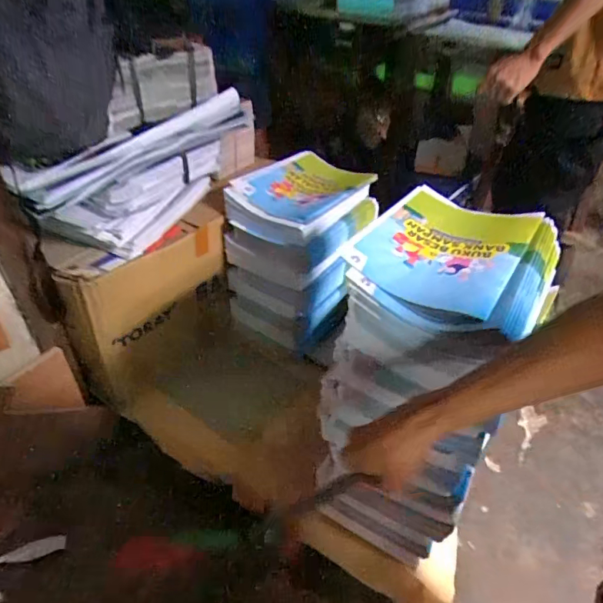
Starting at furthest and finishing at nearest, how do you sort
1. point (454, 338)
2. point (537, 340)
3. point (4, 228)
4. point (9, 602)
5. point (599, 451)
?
point (599, 451), point (9, 602), point (4, 228), point (454, 338), point (537, 340)

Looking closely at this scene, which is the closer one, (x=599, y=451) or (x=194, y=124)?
(x=194, y=124)

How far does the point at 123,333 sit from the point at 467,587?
938mm

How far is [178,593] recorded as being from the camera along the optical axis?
0.924 metres

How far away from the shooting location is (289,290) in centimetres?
118.3

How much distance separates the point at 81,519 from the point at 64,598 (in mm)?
173

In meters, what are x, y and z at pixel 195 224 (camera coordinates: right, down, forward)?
(-0.259, -0.189, 1.123)

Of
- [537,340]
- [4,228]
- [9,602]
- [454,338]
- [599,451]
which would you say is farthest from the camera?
[599,451]

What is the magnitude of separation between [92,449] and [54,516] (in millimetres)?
161

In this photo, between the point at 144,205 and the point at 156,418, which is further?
the point at 156,418

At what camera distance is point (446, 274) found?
25.85 inches

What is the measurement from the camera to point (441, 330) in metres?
0.584

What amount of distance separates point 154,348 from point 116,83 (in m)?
0.583

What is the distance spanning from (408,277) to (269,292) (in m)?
0.609

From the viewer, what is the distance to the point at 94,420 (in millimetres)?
1087

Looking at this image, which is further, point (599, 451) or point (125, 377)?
point (599, 451)

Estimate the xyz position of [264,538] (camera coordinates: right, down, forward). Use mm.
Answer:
(-79, 503, 975)

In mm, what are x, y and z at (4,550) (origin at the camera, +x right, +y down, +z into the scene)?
(-637, 533, 983)

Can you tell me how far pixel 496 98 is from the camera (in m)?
0.986

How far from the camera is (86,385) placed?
3.494 feet

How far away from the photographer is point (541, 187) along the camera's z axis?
1.268 metres

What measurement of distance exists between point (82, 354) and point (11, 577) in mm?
472

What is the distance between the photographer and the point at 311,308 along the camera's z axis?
1.244 metres
